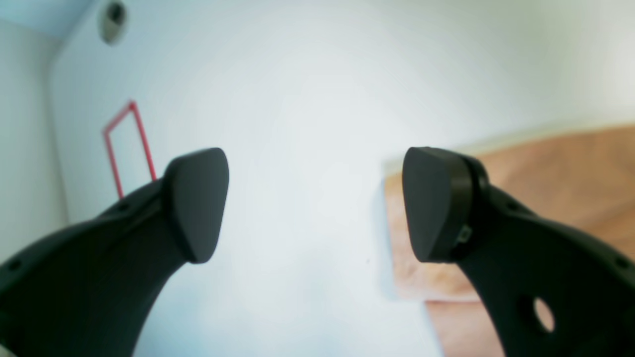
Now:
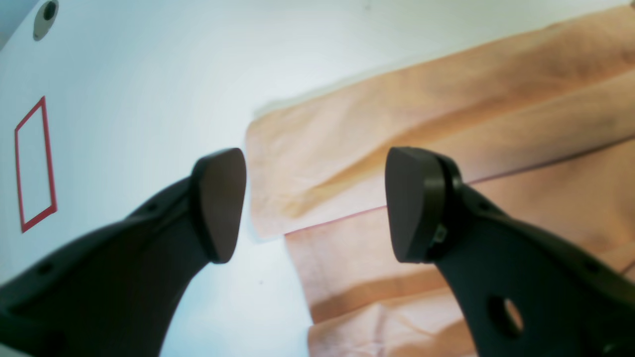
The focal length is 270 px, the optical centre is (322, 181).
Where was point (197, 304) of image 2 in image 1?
[298, 285]
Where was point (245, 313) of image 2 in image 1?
[348, 293]
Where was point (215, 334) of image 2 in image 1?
[318, 313]
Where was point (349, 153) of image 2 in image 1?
[447, 138]
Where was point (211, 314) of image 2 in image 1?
[312, 295]
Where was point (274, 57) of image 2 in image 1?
[359, 50]
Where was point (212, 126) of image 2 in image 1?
[300, 121]
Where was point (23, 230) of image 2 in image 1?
hidden
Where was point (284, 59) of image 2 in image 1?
[370, 51]
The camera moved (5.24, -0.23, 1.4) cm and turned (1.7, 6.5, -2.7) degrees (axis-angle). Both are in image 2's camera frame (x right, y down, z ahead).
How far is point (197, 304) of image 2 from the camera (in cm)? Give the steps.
Match in image 1: (298, 285)
Lens distortion: small
With the camera's turn undone = (298, 285) rotated by (-1.7, -6.5, 2.7) degrees = (261, 294)
Parallax in x = 261 - 197 = 64 px
Pixels from centre = 261 - 322 = -61 px
Depth = (focal length · move right - pixels from centre · move ahead) / parallax = (270 · 5.24 - (-61) · 1.4) / 64 = (1414.8 - (-85.4)) / 64 = 1500.2 / 64 = 23.4 cm
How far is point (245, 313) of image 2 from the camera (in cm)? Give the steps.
Match in image 1: (348, 293)
Lens distortion: small
With the camera's turn undone = (348, 293) rotated by (-1.7, -6.5, 2.7) degrees = (312, 303)
Parallax in x = 312 - 245 = 67 px
Pixels from centre = 312 - 322 = -10 px
Depth = (focal length · move right - pixels from centre · move ahead) / parallax = (270 · 5.24 - (-10) · 1.4) / 67 = (1414.8 - (-14)) / 67 = 1428.8 / 67 = 21.3 cm
